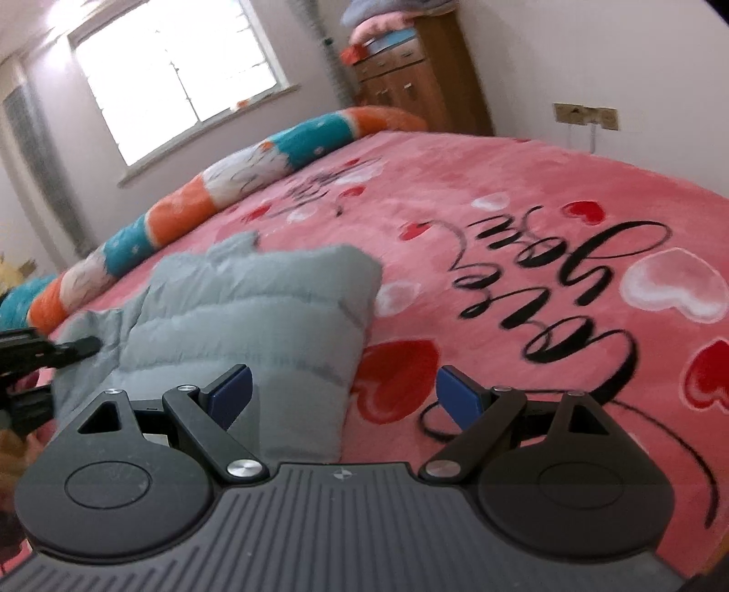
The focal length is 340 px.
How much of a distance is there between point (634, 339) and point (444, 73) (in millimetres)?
1562

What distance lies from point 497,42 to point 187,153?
6.714 feet

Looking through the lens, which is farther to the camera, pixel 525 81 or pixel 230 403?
pixel 525 81

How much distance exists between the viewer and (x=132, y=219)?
6.476 feet

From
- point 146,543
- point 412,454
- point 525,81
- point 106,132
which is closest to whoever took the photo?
point 146,543

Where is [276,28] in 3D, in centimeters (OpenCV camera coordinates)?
(-57.9, -194.9, 173.3)

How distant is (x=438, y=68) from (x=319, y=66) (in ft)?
3.641

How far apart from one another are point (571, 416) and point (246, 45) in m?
2.763

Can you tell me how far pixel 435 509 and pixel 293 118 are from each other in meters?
2.459

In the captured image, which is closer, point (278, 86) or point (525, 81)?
point (525, 81)

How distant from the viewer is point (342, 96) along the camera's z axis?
2025 mm

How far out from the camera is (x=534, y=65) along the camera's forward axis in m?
1.023

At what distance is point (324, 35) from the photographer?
1.785 metres

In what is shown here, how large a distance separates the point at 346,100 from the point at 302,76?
365mm

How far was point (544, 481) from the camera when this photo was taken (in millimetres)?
49

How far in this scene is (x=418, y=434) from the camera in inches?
7.16

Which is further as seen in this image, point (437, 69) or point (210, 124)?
point (210, 124)

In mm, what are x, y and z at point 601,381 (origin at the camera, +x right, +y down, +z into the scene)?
(137, 43, 151)

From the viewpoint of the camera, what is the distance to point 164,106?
1.849 metres

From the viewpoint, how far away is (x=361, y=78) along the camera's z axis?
177.7cm

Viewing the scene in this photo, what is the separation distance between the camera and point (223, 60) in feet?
6.068

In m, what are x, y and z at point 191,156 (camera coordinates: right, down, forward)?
(-1.174, -1.048, 2.004)

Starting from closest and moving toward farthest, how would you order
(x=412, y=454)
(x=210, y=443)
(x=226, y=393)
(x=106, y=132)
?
1. (x=210, y=443)
2. (x=226, y=393)
3. (x=412, y=454)
4. (x=106, y=132)
